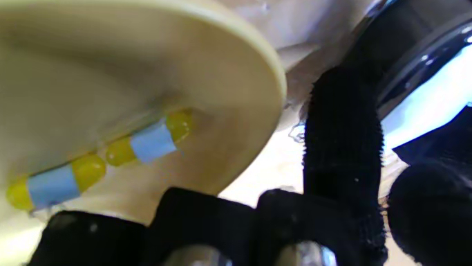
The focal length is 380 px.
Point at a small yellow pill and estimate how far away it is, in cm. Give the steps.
Position in the image: (152, 142)
Opposite edges: (109, 163), (192, 122)
Size in the image = √((192 - 109)² + (163 - 122)²) = 93 px
True size ≈ 2.3 cm
Distance from the camera = focal length · true size / size in the image = 380 · 2.3 / 93 = 9.4 cm
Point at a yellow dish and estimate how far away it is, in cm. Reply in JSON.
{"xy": [5, 64], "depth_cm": 5.9}
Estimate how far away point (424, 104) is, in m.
0.126
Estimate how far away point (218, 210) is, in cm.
8.2
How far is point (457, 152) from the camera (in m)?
0.162
